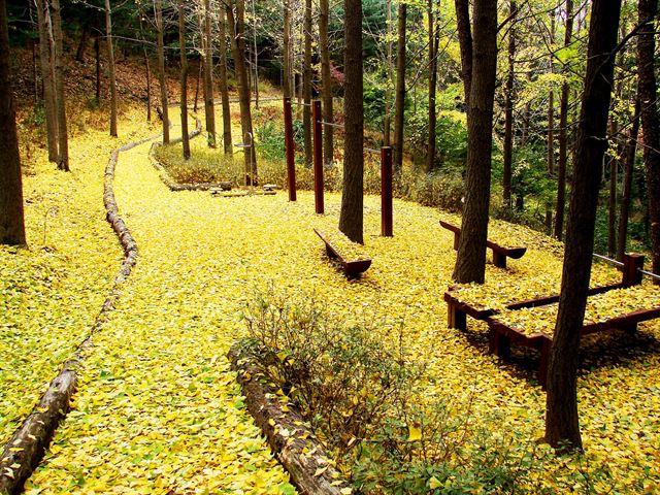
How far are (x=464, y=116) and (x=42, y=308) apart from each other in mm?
14469

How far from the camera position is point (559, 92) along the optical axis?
1420 cm

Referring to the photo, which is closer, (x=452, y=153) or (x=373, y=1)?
(x=452, y=153)

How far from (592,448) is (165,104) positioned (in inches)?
820

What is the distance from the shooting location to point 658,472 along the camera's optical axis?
166 inches

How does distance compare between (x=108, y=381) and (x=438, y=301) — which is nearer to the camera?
(x=108, y=381)

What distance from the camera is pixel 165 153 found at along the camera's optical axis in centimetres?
2061

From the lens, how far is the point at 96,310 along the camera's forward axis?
22.0 feet

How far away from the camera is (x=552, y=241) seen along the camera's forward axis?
13219mm

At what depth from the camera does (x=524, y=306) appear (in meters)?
6.70

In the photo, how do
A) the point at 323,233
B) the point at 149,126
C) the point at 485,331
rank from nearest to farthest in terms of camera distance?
the point at 485,331, the point at 323,233, the point at 149,126

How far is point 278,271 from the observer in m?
8.46

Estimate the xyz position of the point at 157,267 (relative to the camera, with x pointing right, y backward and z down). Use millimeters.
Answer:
(-2789, -8258, 325)

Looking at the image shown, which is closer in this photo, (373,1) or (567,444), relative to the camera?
(567,444)

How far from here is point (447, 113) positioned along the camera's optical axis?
1775 centimetres

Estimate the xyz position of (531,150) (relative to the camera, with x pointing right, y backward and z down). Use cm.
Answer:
(972, -2466, -470)

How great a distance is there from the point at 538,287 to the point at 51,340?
20.9 ft

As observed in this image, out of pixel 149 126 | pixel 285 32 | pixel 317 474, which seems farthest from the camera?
pixel 149 126

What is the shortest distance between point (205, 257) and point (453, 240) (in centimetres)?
544

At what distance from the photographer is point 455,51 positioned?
16000 mm

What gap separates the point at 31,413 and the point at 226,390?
153 centimetres

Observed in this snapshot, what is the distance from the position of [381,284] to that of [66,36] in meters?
35.9

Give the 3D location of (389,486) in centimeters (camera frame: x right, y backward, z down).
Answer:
(35, -301, 140)
